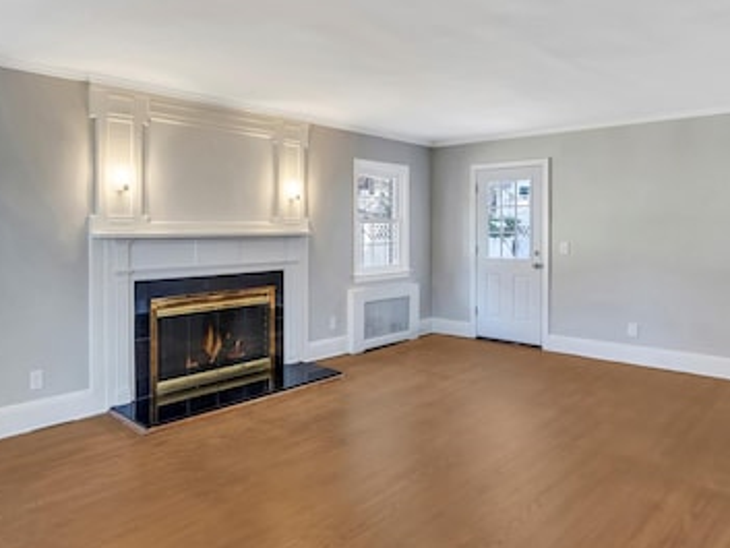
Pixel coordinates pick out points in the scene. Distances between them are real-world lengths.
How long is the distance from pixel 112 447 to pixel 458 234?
16.7 ft

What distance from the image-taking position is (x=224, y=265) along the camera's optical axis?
4.75m

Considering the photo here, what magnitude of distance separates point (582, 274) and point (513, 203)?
108 cm

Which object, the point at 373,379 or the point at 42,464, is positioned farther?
the point at 373,379

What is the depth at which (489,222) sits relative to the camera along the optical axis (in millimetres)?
7207

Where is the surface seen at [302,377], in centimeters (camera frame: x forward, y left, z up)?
(514, 60, -92)

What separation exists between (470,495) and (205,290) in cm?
256

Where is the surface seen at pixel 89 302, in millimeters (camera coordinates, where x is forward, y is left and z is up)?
(3819, 2030, -222)

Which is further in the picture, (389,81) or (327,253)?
(327,253)

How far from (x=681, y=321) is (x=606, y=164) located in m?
1.68

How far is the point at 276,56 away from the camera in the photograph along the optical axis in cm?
343

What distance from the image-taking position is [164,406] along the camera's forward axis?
4.15 metres

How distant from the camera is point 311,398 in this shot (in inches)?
184

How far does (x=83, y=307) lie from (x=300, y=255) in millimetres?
2249

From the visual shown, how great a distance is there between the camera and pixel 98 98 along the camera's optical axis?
12.0 feet

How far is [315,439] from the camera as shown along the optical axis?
3827mm

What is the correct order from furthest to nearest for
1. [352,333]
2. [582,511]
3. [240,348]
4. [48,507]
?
[352,333]
[240,348]
[582,511]
[48,507]

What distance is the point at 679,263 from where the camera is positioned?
20.1ft

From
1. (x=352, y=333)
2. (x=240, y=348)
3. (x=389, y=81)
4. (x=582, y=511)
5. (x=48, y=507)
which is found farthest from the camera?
(x=352, y=333)

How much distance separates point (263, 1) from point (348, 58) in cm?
111

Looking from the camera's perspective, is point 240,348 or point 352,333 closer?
point 240,348

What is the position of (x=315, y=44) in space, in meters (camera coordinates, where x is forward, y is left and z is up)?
(3.23, 0.31, 1.38)

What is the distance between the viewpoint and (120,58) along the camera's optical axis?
3291mm
